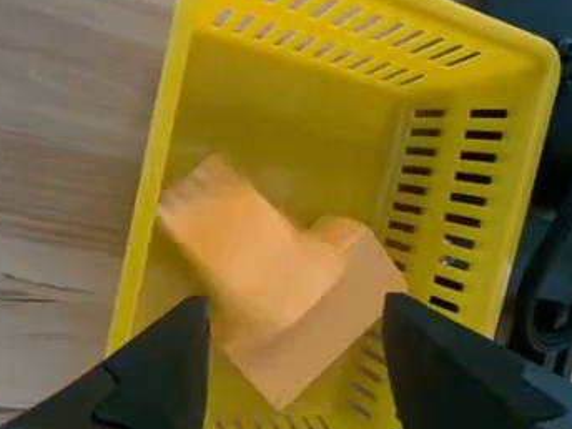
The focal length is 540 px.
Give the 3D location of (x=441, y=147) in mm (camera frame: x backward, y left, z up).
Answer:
(-193, -54, 24)

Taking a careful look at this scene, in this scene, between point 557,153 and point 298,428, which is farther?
point 298,428

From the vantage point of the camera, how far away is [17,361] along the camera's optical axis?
17.3cm

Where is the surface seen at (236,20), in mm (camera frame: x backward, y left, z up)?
(-163, 15, 59)

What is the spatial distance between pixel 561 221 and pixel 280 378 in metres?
0.11

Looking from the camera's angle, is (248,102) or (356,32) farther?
(248,102)

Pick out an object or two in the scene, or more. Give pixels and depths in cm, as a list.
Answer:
- yellow bin (207, 140): 18.4 cm

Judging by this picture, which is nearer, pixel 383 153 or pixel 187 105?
pixel 187 105

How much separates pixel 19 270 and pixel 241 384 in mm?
87

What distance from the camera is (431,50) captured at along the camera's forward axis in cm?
16.8

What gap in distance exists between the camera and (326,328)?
0.562 feet

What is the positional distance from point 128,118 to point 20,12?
0.04 metres

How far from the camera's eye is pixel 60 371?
17.9 cm

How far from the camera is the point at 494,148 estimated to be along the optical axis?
175 millimetres

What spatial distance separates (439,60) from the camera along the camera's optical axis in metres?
0.17

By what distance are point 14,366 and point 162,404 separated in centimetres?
13.0

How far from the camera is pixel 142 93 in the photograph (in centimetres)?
17.6

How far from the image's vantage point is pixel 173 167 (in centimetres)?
18.1
